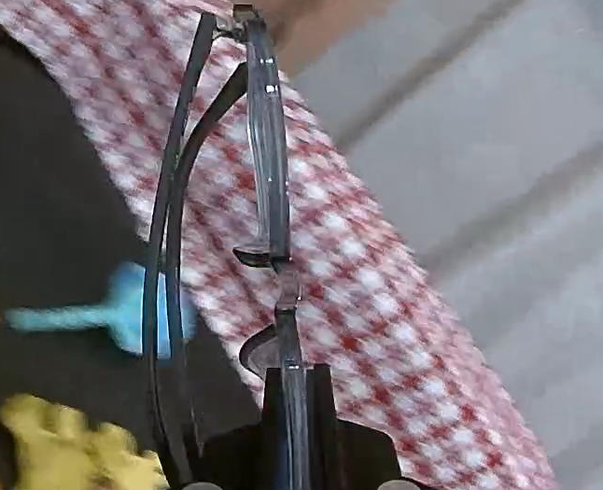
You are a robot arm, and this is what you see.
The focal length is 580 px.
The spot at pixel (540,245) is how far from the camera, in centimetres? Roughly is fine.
83
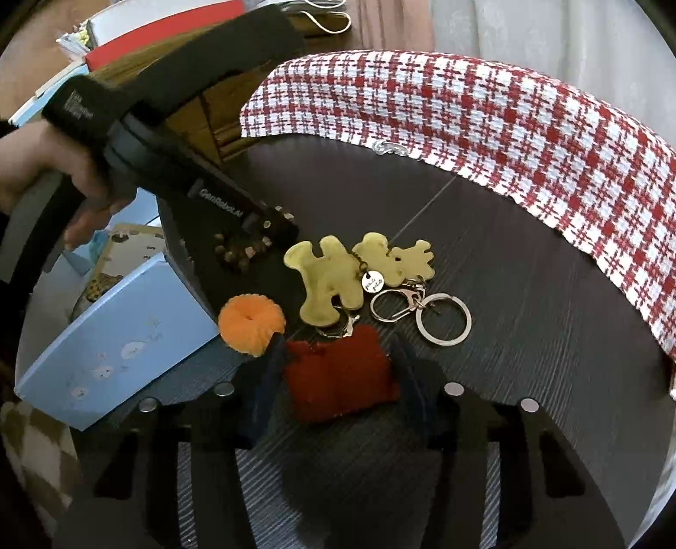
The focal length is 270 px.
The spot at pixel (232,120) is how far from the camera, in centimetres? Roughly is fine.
43
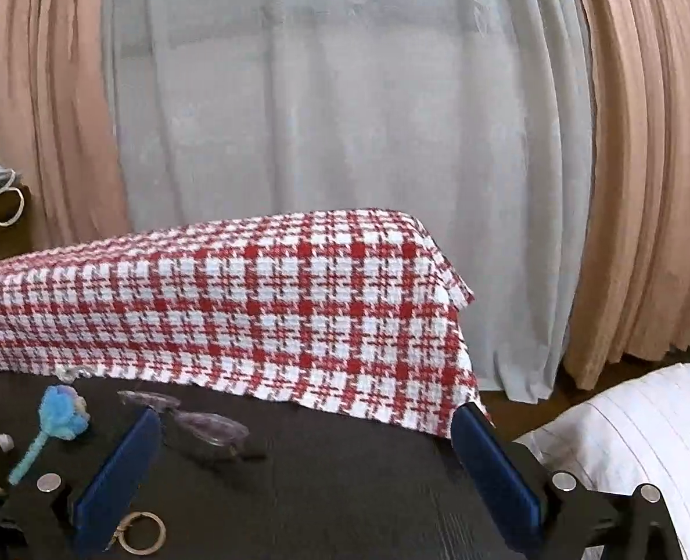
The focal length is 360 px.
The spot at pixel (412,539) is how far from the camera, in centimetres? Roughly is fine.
17
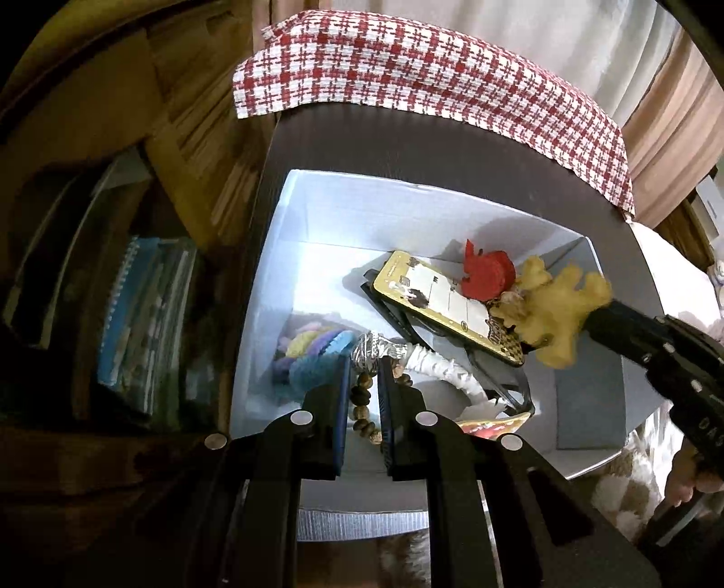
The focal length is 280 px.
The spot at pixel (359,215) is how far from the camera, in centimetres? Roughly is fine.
18
